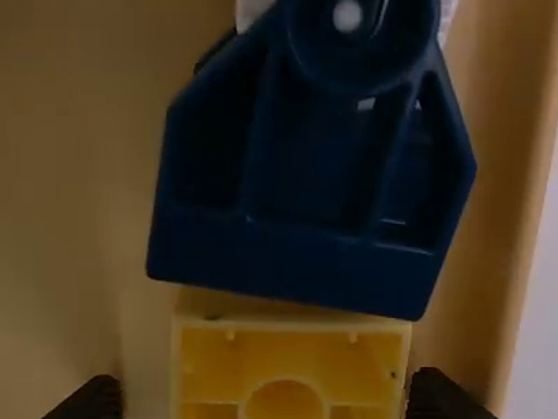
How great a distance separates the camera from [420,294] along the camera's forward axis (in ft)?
0.217

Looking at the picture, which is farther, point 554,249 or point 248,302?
point 554,249

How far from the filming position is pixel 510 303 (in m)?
0.096

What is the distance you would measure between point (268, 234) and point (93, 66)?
4.2 centimetres

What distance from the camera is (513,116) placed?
0.087 m

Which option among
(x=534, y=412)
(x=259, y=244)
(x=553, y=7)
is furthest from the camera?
(x=534, y=412)

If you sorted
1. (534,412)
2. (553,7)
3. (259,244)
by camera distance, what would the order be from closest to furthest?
1. (259,244)
2. (553,7)
3. (534,412)

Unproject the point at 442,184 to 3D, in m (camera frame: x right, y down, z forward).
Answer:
(0.020, -0.003, 0.066)

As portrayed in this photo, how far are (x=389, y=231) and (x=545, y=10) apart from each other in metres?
0.047

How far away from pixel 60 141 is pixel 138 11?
24mm

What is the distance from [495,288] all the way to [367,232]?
0.149 feet

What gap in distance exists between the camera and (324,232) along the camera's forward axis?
61 millimetres

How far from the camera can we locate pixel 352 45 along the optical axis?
56mm

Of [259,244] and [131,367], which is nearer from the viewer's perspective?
[259,244]

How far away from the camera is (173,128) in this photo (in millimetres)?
58

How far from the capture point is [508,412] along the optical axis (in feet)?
0.354

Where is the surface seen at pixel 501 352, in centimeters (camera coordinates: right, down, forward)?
(4.1, 2.6, 9.8)

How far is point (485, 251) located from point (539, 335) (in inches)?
0.94

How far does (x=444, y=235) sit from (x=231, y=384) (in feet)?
0.115

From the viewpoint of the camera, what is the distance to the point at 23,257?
90mm

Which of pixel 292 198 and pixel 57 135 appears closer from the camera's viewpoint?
pixel 292 198

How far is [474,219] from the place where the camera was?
0.092 meters

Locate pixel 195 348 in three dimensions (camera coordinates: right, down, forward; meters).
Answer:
(-0.012, 0.019, 0.074)
